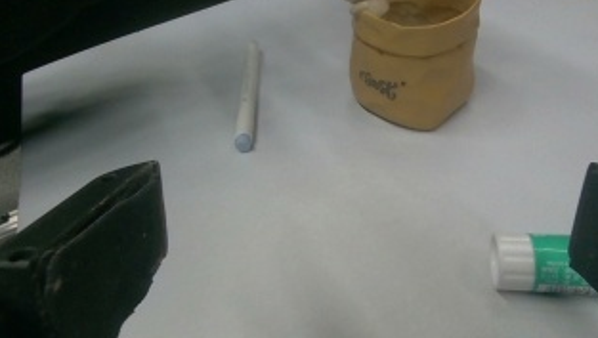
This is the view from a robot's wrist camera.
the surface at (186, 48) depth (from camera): 43 centimetres
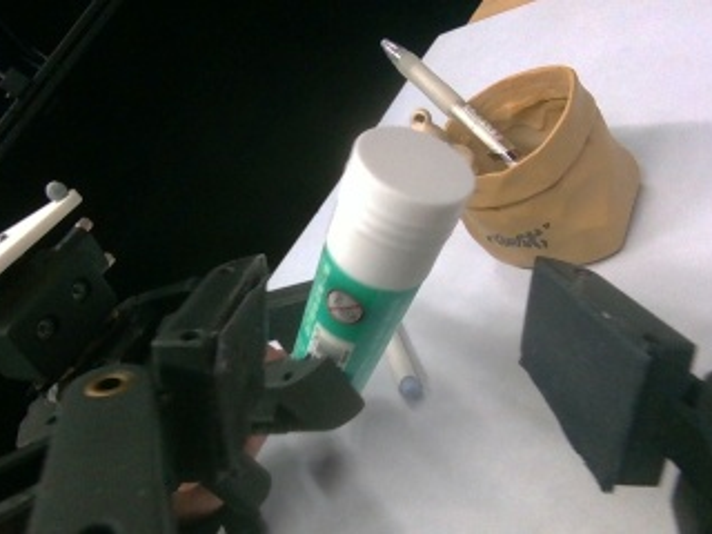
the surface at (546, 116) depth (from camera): 24 centimetres
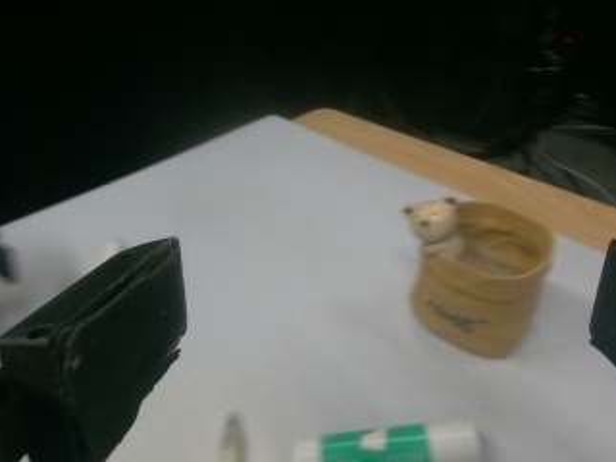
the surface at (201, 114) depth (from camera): 90 centimetres
